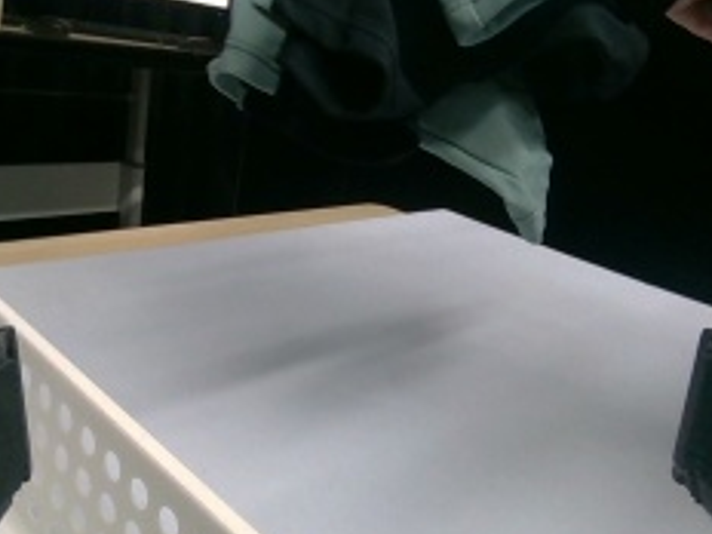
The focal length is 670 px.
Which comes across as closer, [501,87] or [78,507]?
[78,507]

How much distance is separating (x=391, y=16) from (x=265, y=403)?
0.203 m

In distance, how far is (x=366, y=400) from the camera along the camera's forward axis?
0.383 metres

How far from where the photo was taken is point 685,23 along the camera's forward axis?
1.178 feet

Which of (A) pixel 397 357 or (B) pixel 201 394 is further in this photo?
(A) pixel 397 357

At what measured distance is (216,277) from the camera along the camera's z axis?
0.512 metres

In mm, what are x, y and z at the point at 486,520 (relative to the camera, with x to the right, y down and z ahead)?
(59, 115, 303)

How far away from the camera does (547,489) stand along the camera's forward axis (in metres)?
0.338

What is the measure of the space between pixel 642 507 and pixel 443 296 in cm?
26.8

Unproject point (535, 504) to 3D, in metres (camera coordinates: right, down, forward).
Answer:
(0.085, 0.114, 0.322)

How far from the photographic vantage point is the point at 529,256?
76.4 cm

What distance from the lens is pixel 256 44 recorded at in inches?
12.26

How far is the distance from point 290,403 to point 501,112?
184 millimetres

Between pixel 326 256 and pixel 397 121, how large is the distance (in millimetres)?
336

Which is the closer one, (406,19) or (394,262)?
(406,19)

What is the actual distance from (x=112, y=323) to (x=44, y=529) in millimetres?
195

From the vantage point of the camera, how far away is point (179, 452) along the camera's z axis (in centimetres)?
29.9

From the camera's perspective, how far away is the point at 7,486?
0.076 metres

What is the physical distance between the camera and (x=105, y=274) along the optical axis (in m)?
0.476

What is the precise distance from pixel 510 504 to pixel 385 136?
182 millimetres

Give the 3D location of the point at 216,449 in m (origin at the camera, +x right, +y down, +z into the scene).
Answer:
(-0.067, 0.087, 0.307)

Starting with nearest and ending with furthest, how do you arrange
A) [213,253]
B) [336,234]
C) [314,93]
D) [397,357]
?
[314,93] → [397,357] → [213,253] → [336,234]

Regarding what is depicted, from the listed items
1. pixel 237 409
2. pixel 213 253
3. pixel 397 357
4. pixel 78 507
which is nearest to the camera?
pixel 78 507
